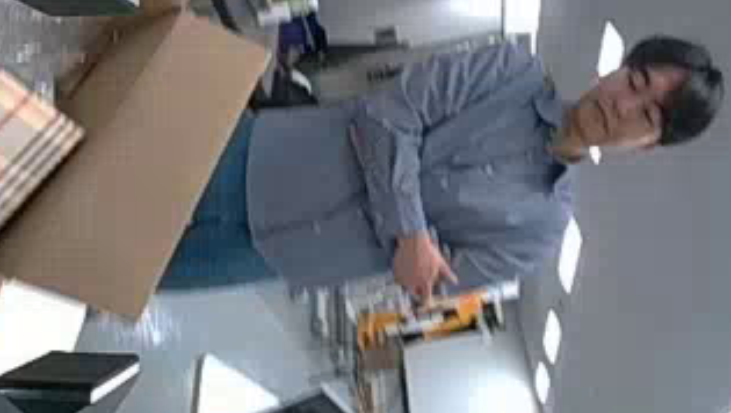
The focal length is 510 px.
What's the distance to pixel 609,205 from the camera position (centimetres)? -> Looks like 434.4cm.
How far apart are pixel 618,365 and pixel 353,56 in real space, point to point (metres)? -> 3.796m
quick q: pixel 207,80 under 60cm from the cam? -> yes
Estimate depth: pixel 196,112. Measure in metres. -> I'd say 0.350m.
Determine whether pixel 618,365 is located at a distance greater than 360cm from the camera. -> yes
